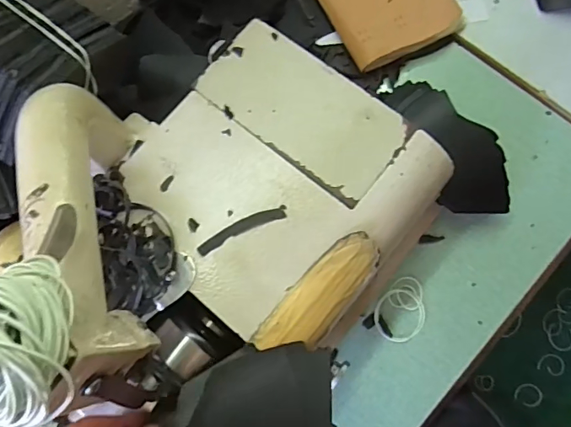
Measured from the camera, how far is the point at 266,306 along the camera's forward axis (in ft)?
1.198

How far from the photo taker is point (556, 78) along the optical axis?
1.843ft

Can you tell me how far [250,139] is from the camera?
1.322ft

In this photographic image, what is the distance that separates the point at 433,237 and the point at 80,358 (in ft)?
1.291

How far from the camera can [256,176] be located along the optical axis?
0.395 m

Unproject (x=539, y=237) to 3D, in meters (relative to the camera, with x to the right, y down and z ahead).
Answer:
(0.274, 0.026, 0.509)

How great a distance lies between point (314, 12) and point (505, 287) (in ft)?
1.293

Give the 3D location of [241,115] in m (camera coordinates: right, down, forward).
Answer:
(-0.037, -0.085, 0.409)

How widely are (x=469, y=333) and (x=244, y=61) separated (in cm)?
35.1

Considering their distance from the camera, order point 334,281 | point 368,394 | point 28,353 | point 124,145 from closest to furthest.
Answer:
point 28,353 < point 334,281 < point 124,145 < point 368,394

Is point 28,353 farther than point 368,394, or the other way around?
point 368,394

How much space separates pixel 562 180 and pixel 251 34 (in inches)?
14.74

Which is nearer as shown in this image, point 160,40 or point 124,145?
point 124,145

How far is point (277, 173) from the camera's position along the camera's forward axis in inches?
15.44

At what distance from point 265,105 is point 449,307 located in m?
0.285

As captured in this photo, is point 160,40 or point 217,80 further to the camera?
point 160,40

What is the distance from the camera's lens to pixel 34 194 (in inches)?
10.87

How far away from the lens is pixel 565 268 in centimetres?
131.5

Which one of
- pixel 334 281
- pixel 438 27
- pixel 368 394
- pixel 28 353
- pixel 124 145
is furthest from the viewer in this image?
pixel 438 27

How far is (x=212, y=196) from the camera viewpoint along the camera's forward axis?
1.289 feet

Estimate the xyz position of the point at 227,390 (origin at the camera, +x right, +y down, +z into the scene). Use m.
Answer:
(-0.039, 0.120, 0.327)

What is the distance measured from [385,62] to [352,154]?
0.704ft

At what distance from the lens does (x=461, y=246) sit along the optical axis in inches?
20.12
